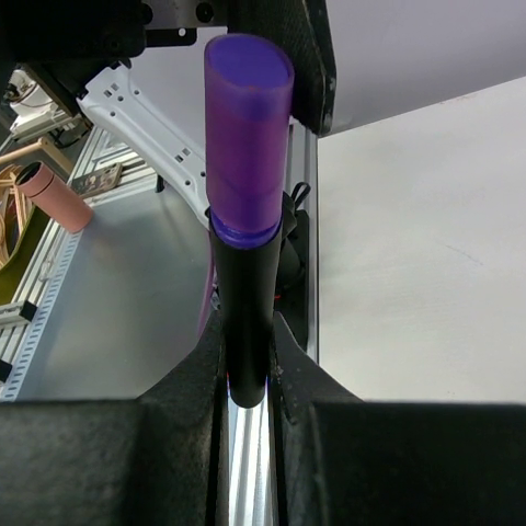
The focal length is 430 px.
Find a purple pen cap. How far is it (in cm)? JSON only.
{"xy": [249, 73], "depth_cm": 6.9}
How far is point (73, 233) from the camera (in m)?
0.832
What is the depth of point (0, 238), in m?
1.418
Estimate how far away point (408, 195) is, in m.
0.541
